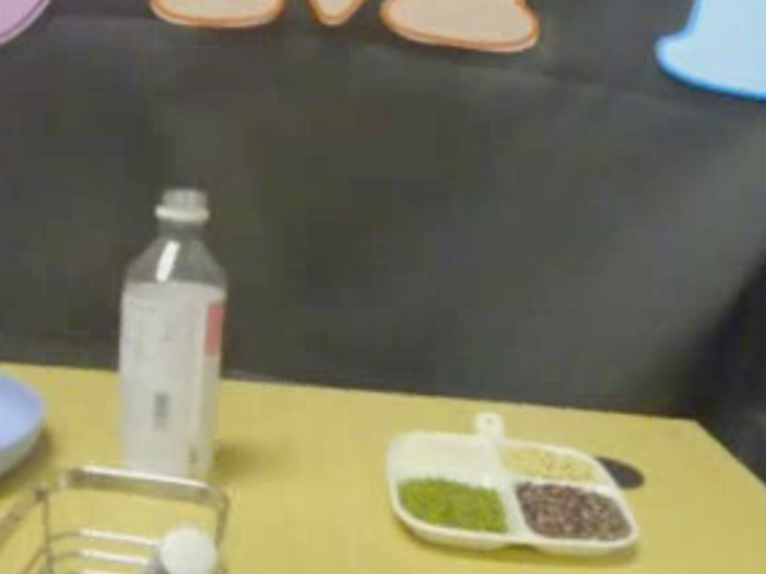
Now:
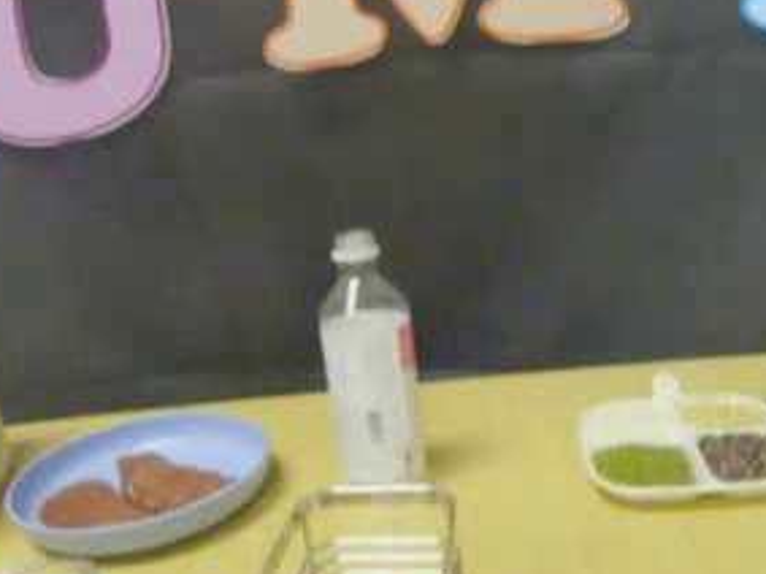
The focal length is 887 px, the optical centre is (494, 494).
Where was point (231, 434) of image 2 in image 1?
[6, 397]
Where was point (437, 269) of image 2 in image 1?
[269, 261]
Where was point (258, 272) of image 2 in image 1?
[84, 230]
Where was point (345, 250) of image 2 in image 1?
[171, 208]
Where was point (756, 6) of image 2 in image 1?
[671, 50]
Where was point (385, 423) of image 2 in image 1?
[172, 409]
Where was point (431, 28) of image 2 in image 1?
[330, 8]
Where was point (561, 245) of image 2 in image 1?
[403, 259]
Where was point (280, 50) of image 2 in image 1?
[167, 0]
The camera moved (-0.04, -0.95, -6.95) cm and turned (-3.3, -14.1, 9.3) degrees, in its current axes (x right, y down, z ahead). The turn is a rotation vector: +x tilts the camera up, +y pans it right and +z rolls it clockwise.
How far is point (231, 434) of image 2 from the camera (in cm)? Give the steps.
In image 1: (6, 397)
Lens distortion: too large to triangulate
Depth ≈ 68.5 cm
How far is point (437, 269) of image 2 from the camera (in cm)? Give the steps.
In image 1: (269, 261)
Lens distortion: too large to triangulate
Depth ≈ 86.3 cm
